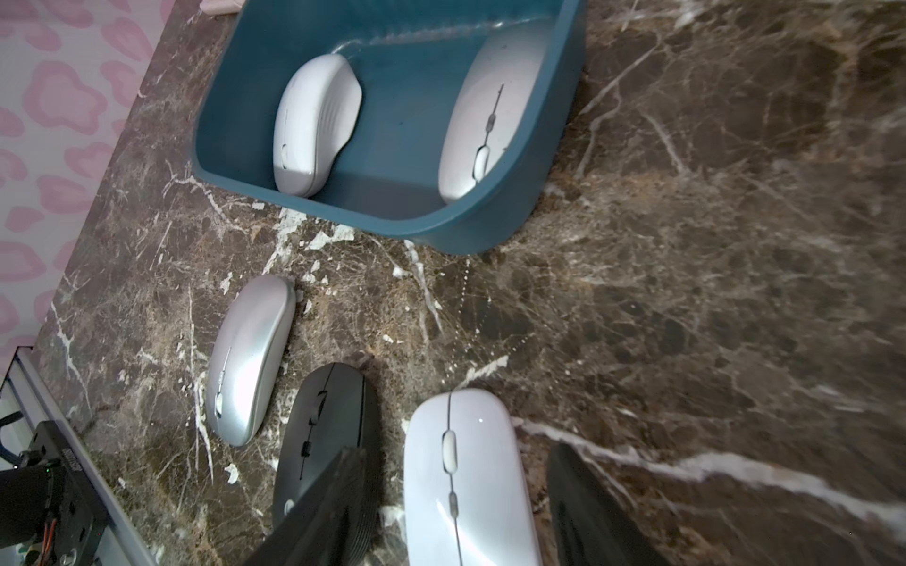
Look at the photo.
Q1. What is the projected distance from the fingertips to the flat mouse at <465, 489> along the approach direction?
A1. Close to 0.020 m.

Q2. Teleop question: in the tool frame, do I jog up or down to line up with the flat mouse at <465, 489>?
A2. It's down.

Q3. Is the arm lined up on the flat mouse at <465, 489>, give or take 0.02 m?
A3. No

